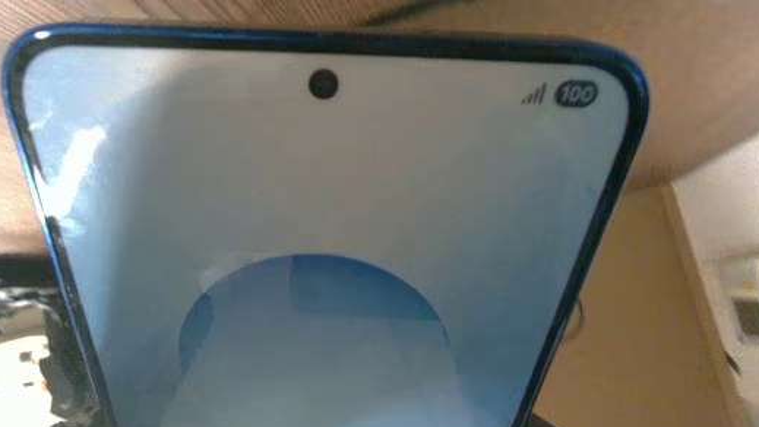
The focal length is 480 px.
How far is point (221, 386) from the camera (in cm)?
7.9
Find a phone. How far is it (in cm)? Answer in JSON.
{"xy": [326, 196], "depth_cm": 6.3}
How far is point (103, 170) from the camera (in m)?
0.061
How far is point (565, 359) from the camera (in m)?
0.835
